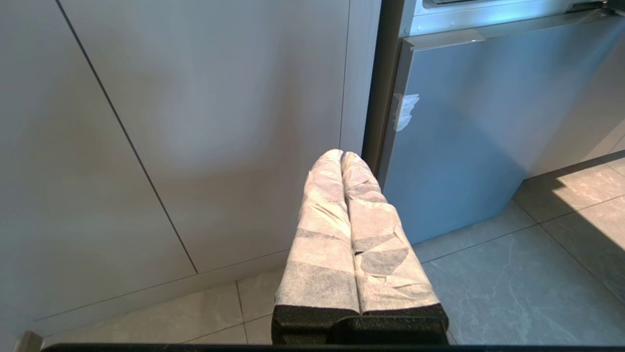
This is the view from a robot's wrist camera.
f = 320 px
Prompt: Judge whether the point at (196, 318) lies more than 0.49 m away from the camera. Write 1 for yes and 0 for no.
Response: 1

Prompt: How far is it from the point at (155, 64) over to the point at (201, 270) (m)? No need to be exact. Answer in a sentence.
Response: The direct distance between the point at (155, 64) and the point at (201, 270) works out to 0.63 m.

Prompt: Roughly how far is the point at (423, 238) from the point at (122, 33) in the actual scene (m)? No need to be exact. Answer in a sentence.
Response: The point at (122, 33) lies at a distance from the point at (423, 238) of about 1.06 m.

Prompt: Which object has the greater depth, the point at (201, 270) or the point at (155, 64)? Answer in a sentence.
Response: Of the point at (201, 270) and the point at (155, 64), the more distant from the viewpoint is the point at (201, 270).

